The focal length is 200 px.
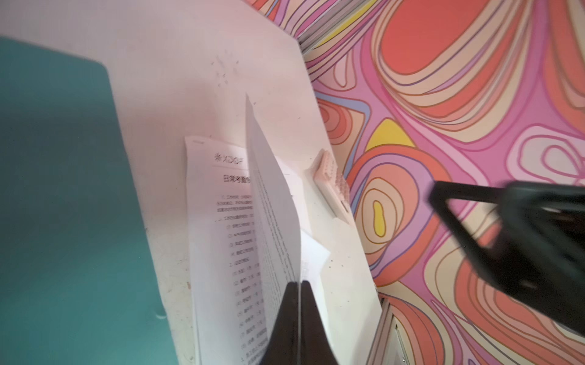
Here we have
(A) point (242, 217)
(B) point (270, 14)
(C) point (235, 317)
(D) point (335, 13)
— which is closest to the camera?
(C) point (235, 317)

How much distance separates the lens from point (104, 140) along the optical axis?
0.170 m

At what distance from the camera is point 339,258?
0.422m

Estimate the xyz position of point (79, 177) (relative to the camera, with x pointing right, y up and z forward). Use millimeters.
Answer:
(-160, 2, 152)

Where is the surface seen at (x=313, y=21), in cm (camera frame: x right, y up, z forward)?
(5.4, 40.0, 55.2)

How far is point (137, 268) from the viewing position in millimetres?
164

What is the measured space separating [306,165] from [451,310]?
481 mm

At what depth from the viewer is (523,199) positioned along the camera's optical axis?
8.5 cm

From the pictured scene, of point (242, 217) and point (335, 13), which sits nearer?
point (242, 217)

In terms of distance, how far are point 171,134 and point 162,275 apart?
0.129 meters

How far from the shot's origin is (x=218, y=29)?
320 mm

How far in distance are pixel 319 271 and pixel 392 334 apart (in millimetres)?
356

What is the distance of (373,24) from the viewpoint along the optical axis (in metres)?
0.509

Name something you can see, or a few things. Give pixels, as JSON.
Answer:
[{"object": "top sheet", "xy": [272, 205]}]

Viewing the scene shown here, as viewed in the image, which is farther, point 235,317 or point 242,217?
point 242,217

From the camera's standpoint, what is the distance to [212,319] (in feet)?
0.649

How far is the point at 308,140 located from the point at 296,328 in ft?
1.328

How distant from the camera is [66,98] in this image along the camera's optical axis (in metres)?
0.158
